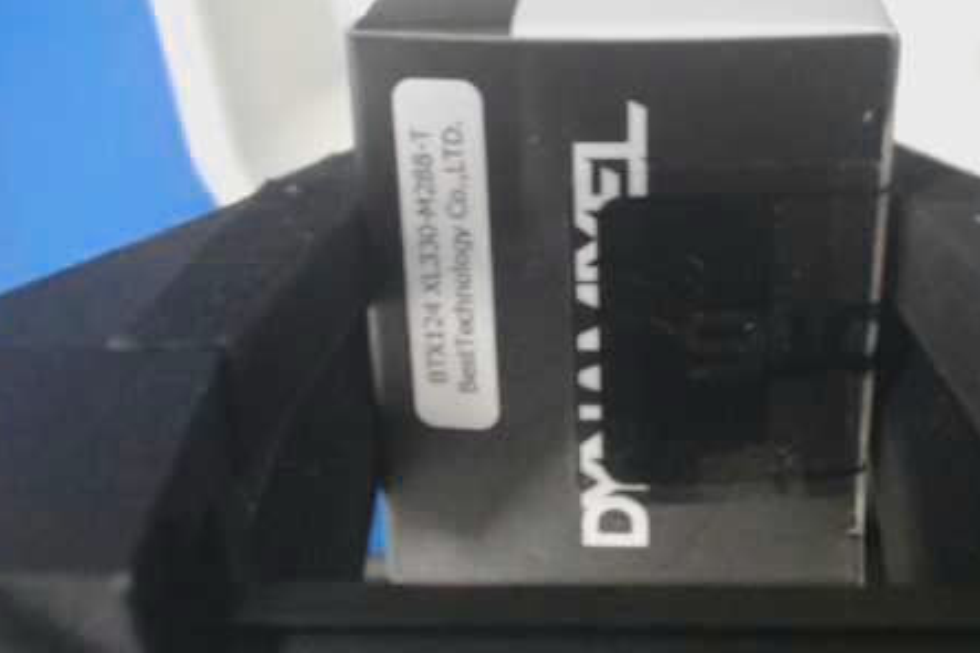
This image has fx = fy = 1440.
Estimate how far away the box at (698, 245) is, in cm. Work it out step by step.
Real size ≈ 4.4 cm
Edge pixels: (373, 243), (882, 247)
Apparent size = sqrt((882 - 373)^2 + (247 - 243)^2) = 509 px
Depth = focal length * real size / apparent size = 1440 * 4.4 / 509 = 12.4 cm
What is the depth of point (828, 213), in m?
0.12
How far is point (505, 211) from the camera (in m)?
0.12
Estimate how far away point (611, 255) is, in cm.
12.4
